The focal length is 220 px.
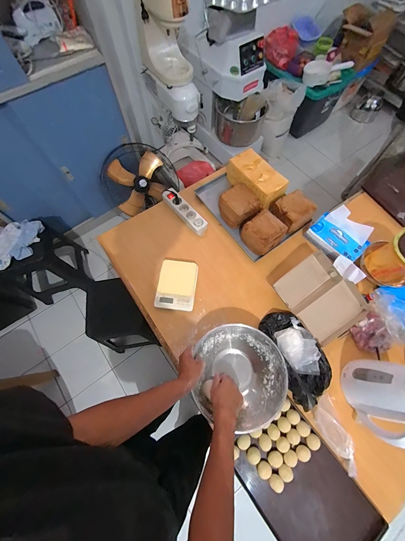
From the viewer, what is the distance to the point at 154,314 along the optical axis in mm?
741

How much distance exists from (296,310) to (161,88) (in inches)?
53.91

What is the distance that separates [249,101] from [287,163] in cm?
58.3

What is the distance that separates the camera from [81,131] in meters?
1.148

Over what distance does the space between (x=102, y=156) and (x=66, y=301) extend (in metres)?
0.927

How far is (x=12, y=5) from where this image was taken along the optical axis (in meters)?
0.868

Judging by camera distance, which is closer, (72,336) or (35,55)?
(35,55)

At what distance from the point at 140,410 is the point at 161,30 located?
1.549m

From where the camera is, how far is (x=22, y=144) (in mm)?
1050

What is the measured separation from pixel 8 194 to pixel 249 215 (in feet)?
4.408

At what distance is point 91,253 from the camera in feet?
5.246

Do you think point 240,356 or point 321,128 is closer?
point 240,356

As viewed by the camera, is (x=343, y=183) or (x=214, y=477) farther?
(x=343, y=183)

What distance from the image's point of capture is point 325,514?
21.92 inches

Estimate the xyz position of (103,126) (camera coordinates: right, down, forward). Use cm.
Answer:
(-52.6, -76.7, 119.0)

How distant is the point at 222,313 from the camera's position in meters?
0.761

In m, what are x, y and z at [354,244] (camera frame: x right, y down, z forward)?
(0.505, -0.086, 0.744)

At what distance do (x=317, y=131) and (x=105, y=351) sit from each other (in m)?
2.400

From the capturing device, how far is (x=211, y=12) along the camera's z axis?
1174 millimetres

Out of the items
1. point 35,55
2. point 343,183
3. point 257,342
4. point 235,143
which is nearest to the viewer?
point 257,342

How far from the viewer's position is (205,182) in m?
0.941

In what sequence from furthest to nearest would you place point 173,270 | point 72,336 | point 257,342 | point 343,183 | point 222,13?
point 343,183
point 72,336
point 222,13
point 173,270
point 257,342

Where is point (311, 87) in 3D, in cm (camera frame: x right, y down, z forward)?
(79.6, -134.3, 163.5)
